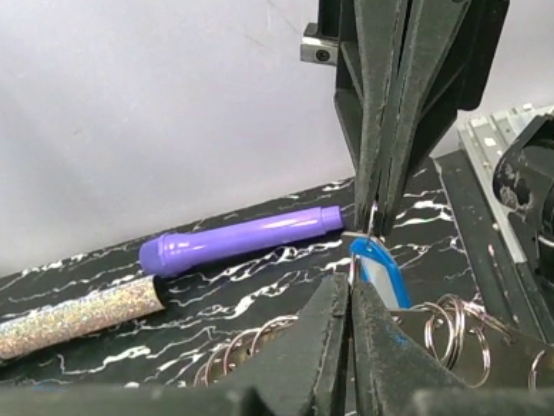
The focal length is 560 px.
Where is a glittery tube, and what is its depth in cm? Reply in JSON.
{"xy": [74, 318], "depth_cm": 59.1}
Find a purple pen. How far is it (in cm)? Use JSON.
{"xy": [165, 257], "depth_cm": 62.2}
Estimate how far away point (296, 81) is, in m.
0.642
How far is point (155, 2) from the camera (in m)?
0.574
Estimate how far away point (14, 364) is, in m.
0.608
